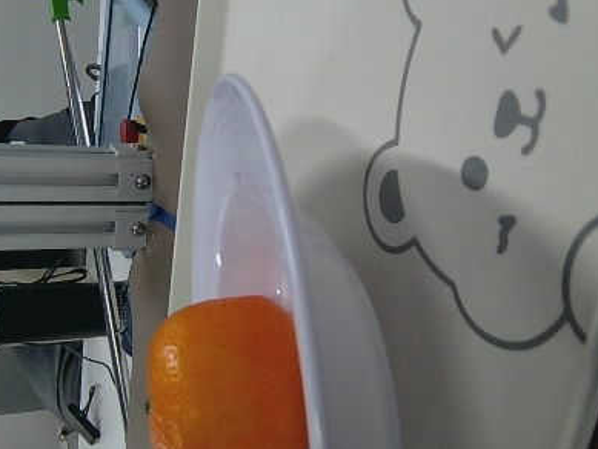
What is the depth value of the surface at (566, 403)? 165 mm
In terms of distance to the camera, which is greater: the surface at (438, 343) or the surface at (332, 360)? the surface at (438, 343)
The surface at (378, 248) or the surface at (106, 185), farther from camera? the surface at (106, 185)
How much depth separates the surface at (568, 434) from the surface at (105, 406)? 894 mm
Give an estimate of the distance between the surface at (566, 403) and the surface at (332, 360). 54 mm
